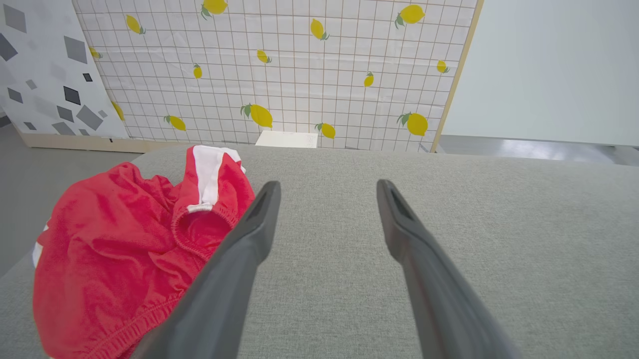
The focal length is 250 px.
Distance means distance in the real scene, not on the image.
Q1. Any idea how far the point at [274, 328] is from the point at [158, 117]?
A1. Straight line: 102 centimetres.

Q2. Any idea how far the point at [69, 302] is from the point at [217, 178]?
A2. Straight line: 15 centimetres.

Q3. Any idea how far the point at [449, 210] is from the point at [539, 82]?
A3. Straight line: 107 centimetres.

